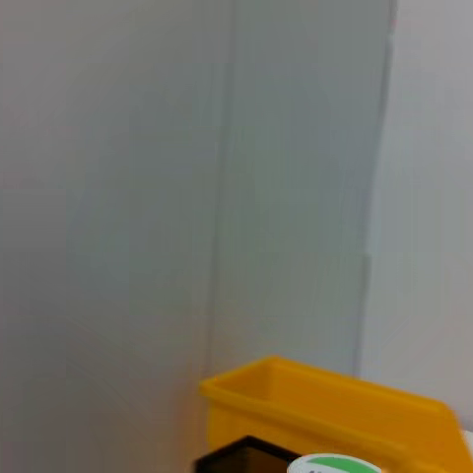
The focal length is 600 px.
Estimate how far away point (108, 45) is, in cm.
45.3
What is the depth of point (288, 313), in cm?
73.7
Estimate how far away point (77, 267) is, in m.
0.46
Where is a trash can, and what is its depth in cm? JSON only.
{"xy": [340, 408], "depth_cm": 60.3}
